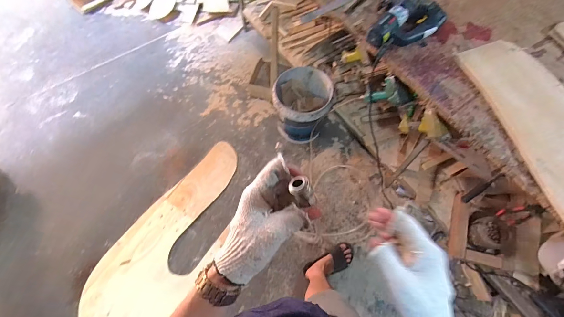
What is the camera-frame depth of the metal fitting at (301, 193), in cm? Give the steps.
Opposite edges: (294, 177), (309, 207)
Physical size across the view ≈ 3.8 cm
Size in pixels = √((309 - 294)² + (207 - 177)²) = 34 px
Focal length ≈ 280 px
Distance from the camera = focal length · physical size / size in pixels = 280 · 3.8 / 34 = 31.3 cm
